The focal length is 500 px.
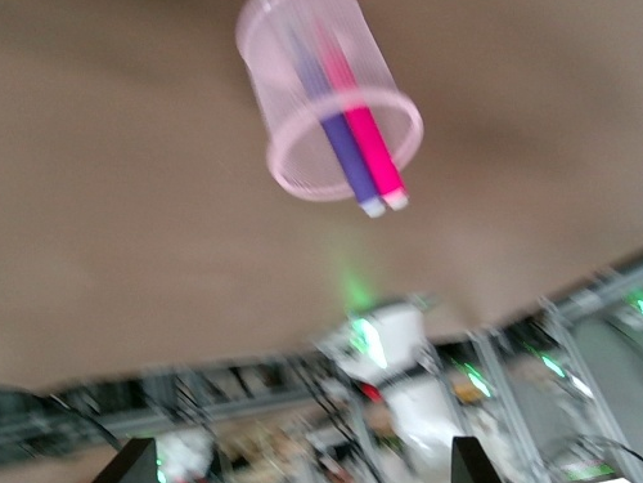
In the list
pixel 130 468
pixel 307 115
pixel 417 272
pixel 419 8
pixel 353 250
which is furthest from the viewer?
pixel 417 272

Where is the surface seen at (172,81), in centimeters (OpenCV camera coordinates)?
(-9.6, -10.3, 32.8)

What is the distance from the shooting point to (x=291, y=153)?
0.290 metres

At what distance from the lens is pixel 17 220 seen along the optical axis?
0.400 metres

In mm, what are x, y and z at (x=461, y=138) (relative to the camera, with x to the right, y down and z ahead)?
(139, -102, 496)

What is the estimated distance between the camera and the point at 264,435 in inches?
71.93

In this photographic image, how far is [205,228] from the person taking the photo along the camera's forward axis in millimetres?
496

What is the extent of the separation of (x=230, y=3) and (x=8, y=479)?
1399 millimetres

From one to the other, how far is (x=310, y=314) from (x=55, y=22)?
620 millimetres

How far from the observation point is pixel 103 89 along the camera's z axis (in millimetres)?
317

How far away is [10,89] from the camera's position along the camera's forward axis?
297mm

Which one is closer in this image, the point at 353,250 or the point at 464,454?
the point at 464,454

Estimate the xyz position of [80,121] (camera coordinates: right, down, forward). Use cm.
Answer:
(-15.8, -7.8, 33.3)

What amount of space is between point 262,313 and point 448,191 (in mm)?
338

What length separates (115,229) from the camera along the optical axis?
45.1cm

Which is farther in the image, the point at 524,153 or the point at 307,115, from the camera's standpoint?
the point at 524,153

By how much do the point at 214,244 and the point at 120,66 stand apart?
246 millimetres

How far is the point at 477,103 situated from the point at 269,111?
24.5cm

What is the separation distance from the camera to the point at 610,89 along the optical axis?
0.502 meters

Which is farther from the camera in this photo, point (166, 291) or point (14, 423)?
point (14, 423)

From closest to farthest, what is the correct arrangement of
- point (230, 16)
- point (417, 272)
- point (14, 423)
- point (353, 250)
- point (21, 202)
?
point (230, 16)
point (21, 202)
point (353, 250)
point (417, 272)
point (14, 423)

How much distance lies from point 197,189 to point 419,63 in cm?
21.1

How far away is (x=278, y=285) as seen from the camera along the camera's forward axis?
0.679m
